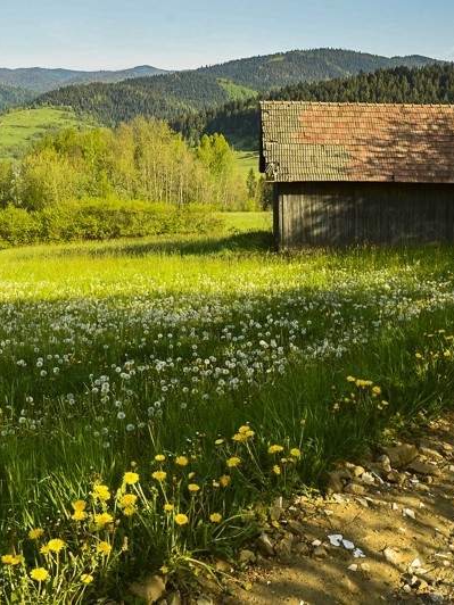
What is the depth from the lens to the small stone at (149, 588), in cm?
294.3
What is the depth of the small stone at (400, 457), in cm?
471.1
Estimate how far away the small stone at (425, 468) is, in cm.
456.6
